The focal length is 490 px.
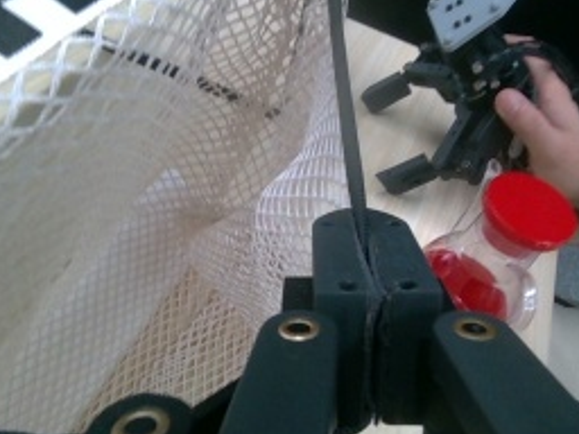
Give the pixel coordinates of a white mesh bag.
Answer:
(57,206)

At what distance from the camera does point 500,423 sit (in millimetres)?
53

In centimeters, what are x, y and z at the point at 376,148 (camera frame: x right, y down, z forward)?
(7.3, -5.8, 41.0)

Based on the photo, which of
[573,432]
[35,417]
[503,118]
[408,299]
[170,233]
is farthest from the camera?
[503,118]

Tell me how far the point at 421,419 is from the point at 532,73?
32.9 centimetres

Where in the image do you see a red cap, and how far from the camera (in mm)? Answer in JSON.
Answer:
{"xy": [530, 211], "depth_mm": 216}

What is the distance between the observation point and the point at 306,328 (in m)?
0.073

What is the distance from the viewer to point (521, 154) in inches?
13.92

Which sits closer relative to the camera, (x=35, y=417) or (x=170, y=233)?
(x=35, y=417)

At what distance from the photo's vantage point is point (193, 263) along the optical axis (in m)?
0.299

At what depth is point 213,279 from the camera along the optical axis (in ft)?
0.955

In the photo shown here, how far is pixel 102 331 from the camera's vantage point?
268mm

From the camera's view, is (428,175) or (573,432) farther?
(428,175)

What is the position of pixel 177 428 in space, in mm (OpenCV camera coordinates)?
(-13, 25, 57)

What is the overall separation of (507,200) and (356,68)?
0.300 meters

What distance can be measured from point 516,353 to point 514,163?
326 millimetres

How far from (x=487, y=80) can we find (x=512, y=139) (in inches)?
1.98

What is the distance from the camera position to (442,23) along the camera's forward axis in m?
0.324

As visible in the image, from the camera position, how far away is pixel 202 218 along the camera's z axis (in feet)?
0.931
